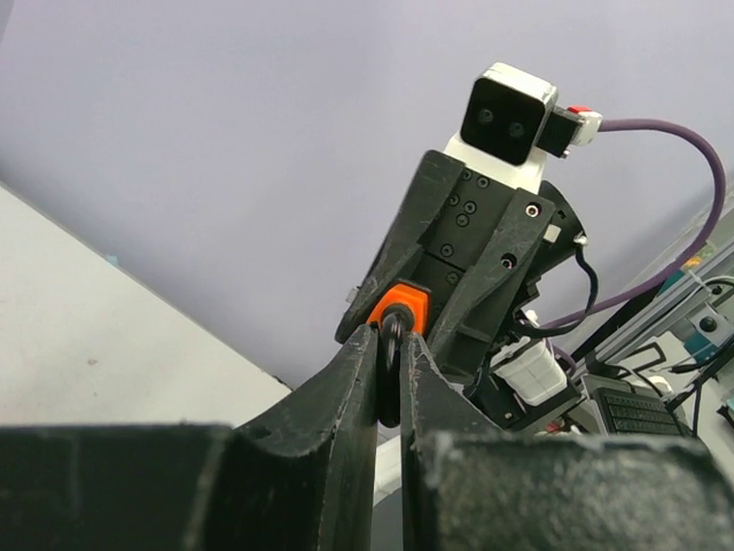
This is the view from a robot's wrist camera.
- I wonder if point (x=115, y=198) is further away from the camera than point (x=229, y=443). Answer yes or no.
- Yes
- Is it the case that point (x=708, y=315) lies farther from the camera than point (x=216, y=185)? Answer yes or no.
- No
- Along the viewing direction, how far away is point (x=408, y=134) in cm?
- It's about 74.1 centimeters away.
